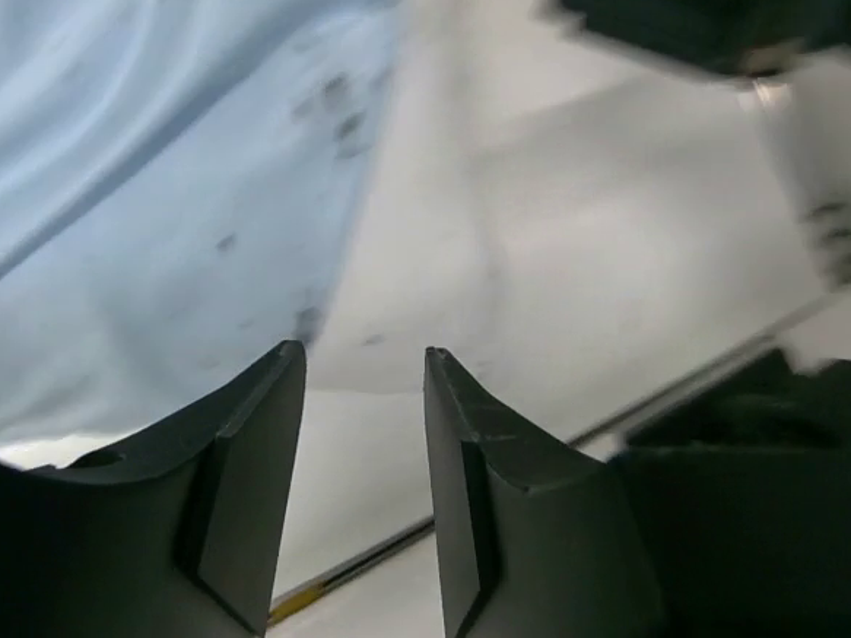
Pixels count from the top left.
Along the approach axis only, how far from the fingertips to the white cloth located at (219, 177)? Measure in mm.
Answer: 245
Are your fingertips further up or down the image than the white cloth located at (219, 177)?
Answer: down
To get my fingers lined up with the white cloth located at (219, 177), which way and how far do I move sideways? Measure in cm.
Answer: left: 11.5
